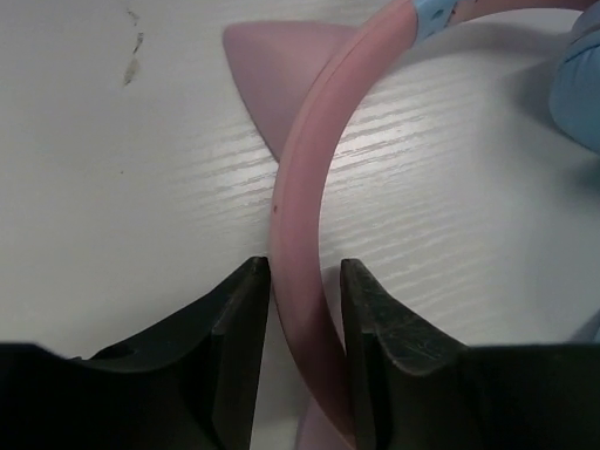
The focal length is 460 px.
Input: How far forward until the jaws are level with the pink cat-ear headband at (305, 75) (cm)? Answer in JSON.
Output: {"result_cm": 4.4}
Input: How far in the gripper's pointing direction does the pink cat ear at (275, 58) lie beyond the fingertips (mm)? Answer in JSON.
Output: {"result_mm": 52}
